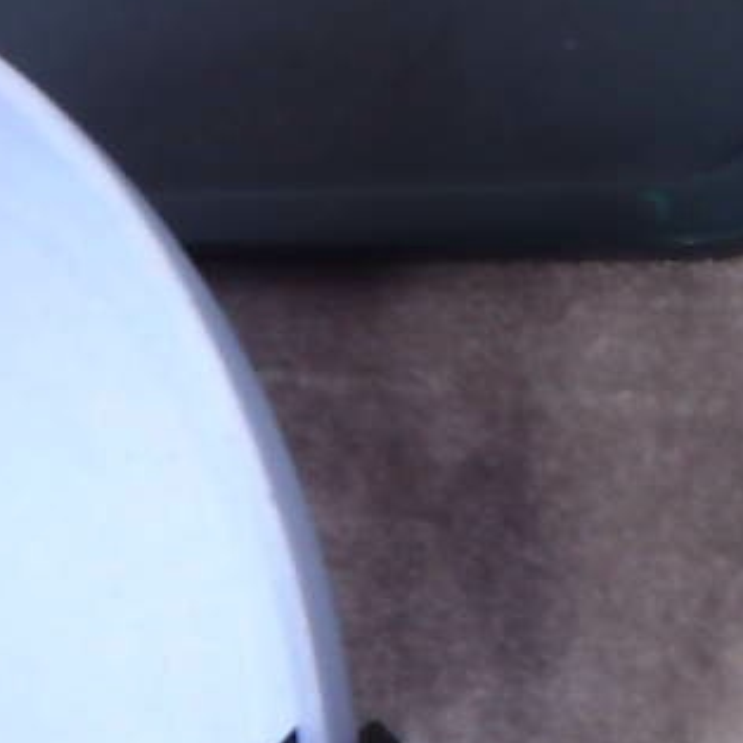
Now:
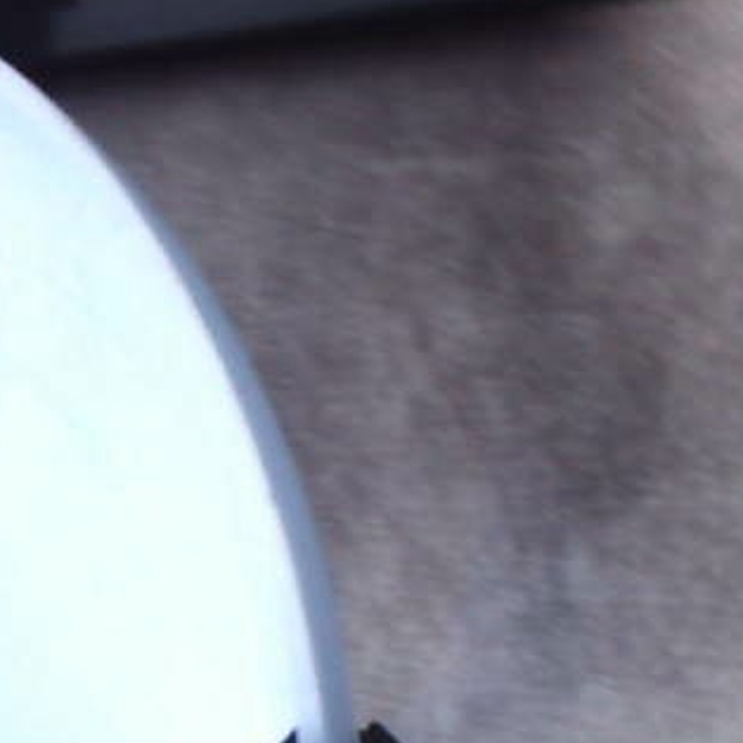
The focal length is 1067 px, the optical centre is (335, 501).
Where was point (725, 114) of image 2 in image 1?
[543, 366]
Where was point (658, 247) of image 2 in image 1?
[489, 470]
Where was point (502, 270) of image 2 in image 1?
[356, 476]
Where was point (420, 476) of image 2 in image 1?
hidden
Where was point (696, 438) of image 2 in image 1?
[518, 638]
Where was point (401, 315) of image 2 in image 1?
hidden
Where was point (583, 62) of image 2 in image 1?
[428, 308]
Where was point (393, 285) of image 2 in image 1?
hidden
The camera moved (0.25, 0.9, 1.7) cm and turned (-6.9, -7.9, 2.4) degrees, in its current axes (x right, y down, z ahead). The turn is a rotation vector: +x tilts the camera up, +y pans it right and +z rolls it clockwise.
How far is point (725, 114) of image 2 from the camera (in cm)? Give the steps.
Match in image 1: (543, 366)
Lens distortion: small
Corrected for the turn = (543, 366) rotated by (6.9, 7.9, -2.4) degrees = (699, 212)
Disparity in y = 212 - 114 = 98 px
Pixels from centre = 212 - 501 = -289 px
Depth = (focal length * move down - pixels from centre * move ahead) / disparity = (1067 * 0.9 - (-289) * 1.7) / 98 = (960.3 - (-491.3)) / 98 = 1451.6 / 98 = 14.8 cm
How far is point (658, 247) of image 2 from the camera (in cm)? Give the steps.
Match in image 1: (489, 470)
Lens distortion: small
Corrected for the turn = (489, 470) rotated by (6.9, 7.9, -2.4) degrees = (642, 327)
Disparity in y = 327 - 247 = 80 px
Pixels from centre = 327 - 501 = -174 px
Depth = (focal length * move down - pixels from centre * move ahead) / disparity = (1067 * 0.9 - (-174) * 1.7) / 80 = (960.3 - (-295.8)) / 80 = 1256.1 / 80 = 15.7 cm
